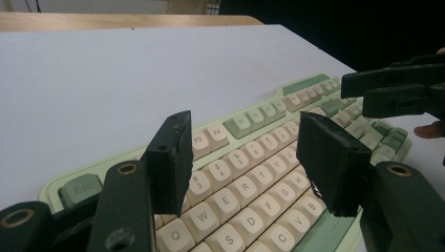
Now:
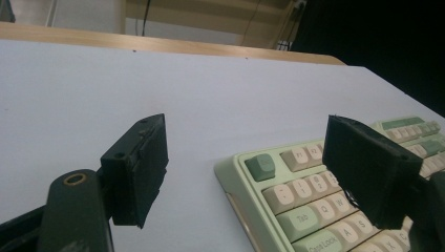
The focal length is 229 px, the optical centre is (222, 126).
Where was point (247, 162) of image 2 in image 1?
[62, 190]
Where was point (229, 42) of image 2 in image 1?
[152, 11]
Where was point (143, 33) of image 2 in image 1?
[38, 8]
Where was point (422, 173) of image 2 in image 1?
hidden
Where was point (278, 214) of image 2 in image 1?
out of view
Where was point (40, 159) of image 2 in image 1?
out of view
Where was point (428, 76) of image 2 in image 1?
[343, 27]
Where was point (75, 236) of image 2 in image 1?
on the gripper
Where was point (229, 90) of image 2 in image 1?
[96, 75]
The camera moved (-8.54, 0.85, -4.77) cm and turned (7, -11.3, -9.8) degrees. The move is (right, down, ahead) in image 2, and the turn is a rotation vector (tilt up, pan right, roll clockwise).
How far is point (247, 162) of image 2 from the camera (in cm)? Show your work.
Same point in image 1: (62, 190)
Lens distortion: small
Corrected for the turn = (62, 190) rotated by (-7, 11.3, 9.8) degrees = (108, 189)
Shift in x = 108 − 247 = -139 px
Pixels from centre = 108 − 222 = -114 px
Depth = (focal length × move right − pixels from centre × move ahead) ÷ shift = (229 × (-8.54) − (-114) × (-4.77)) ÷ (-139) = (-1955.66 − 543.78) ÷ (-139) = -2499.44 ÷ (-139) = 18.0 cm
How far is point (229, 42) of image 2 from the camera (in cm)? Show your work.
Same point in image 1: (152, 11)
Lens distortion: small
Corrected for the turn = (152, 11) rotated by (-7, 11.3, 9.8) degrees = (218, 41)
Shift in x = 218 − 229 = -11 px
Pixels from centre = 218 − 222 = -4 px
Depth = (focal length × move right − pixels from centre × move ahead) ÷ shift = (229 × (-8.54) − (-4) × (-4.77)) ÷ (-11) = (-1955.66 − 19.08) ÷ (-11) = -1974.74 ÷ (-11) = 179.5 cm
